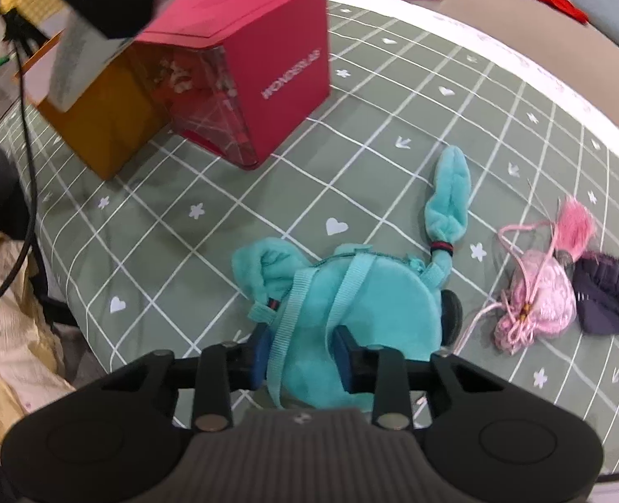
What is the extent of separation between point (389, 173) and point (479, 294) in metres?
0.110

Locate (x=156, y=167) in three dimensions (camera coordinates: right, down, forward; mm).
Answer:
(-138, -77, 249)

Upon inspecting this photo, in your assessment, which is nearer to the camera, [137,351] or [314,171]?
[137,351]

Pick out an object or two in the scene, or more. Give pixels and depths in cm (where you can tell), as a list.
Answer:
- navy pouch [606, 296]
- tabletop [233, 213]: 22.3 cm
- teal plush bag [358, 304]: 14.0 cm
- pink tasselled pouch [544, 300]: 15.4 cm

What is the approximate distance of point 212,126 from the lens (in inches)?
8.44

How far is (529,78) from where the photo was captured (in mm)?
275

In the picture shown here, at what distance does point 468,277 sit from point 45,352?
1.146 ft

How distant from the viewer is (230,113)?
18.7cm

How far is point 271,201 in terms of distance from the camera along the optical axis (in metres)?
0.224

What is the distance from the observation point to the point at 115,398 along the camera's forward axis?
6.1cm

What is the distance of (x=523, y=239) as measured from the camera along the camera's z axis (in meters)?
0.200

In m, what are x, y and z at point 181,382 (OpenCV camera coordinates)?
(-0.040, 0.041, 0.085)

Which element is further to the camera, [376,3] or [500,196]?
[376,3]

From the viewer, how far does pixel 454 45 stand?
0.297 meters

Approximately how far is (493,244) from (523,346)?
0.078 m

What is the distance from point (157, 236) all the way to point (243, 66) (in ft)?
0.465

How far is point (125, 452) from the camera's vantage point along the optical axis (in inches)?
1.77
